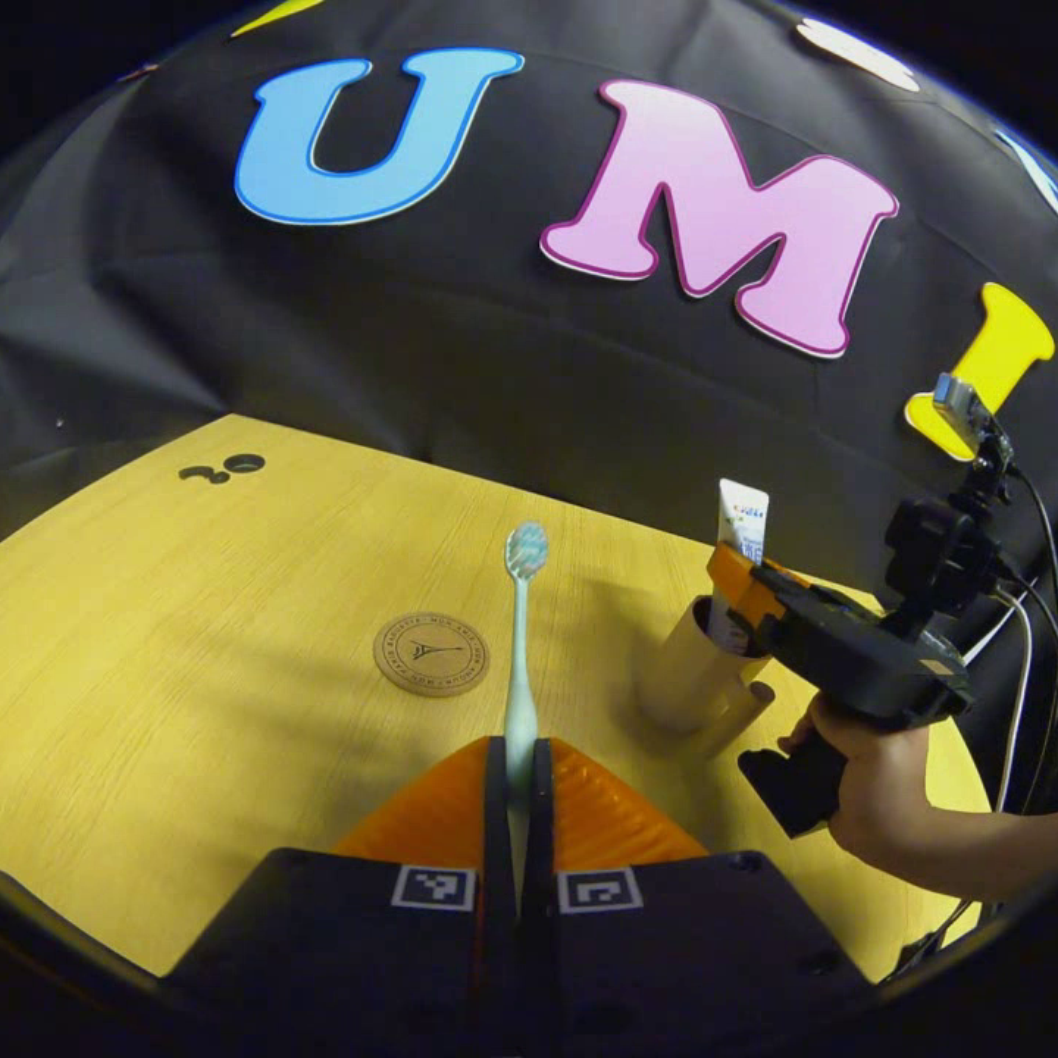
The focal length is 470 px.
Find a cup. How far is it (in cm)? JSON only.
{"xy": [679, 679], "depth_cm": 31.8}
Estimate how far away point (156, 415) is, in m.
0.506
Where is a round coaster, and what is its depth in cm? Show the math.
Location: (432, 654)
Edge pixels: (371, 650), (491, 658)
Span in pixels = sqrt((491 - 371)^2 + (658 - 650)^2) = 120 px
Actual span: about 9.3 cm
Distance = focal length * actual span / span in pixels = 470 * 9.3 / 120 = 36.4 cm
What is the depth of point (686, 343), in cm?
45.8
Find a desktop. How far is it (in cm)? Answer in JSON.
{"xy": [174, 634], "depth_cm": 27.6}
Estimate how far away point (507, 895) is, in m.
0.062
